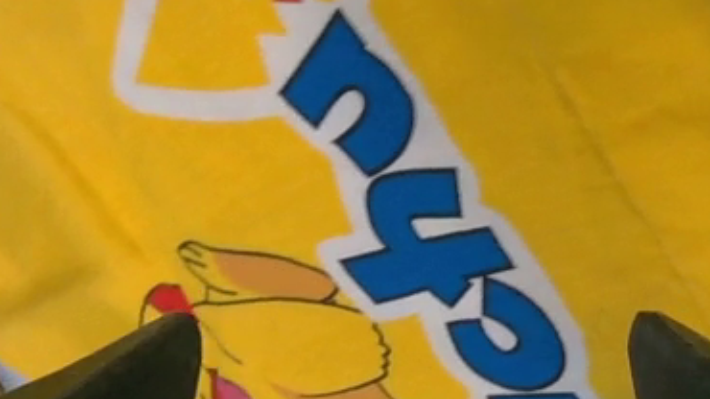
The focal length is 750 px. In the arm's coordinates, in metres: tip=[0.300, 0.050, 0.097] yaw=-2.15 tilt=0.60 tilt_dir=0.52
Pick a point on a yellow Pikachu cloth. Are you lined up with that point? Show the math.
Yellow Pikachu cloth: at (352, 60)
Spot straight below the gripper: (566, 151)
Gap right in the image ≈ -0.069 m
Gap up in the image ≈ 0.011 m
Image right, in the arm's axes = (cos(yaw), sin(yaw)) = (cos(-2.15), sin(-2.15)) = (-0.547, -0.837)
Image up, in the arm's axes = (-sin(yaw), cos(yaw)) = (0.837, -0.547)
Move = gap right × image right + gap up × image up = -0.069 × (-0.547, -0.837) + 0.011 × (0.837, -0.547) = (0.047, 0.052) m
Goal = tip + move = (0.300, 0.050) + (0.047, 0.052) = (0.347, 0.102) m
Length of the move = √(0.047² + 0.052²) = 0.070 m
Lined up (within 0.02 m)? 0.070 ≥ 0.02, so no
